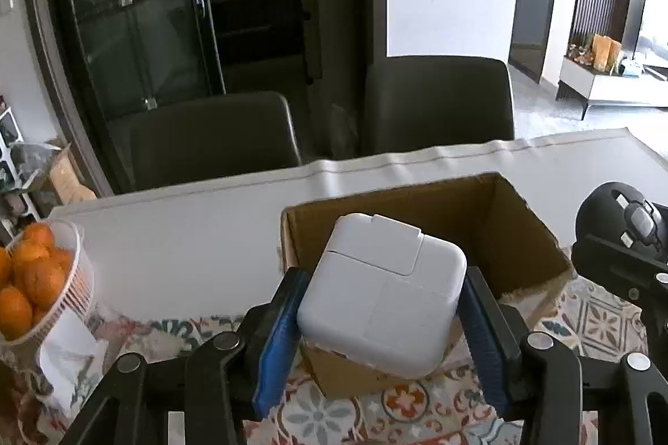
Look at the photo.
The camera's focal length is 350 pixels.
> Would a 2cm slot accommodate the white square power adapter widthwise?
No.
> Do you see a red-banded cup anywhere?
No.
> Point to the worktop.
(x=187, y=238)
